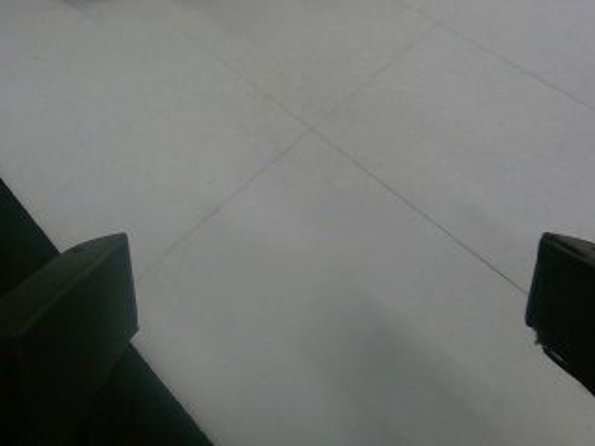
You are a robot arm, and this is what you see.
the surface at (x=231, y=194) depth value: 6 inches
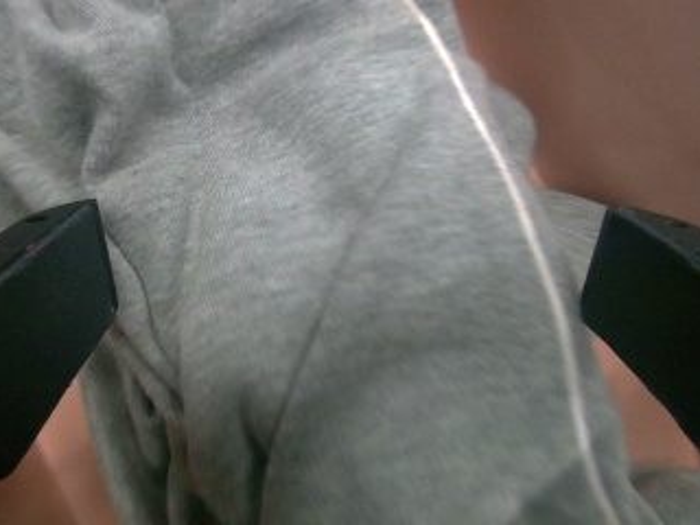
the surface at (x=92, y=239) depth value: 3 inches
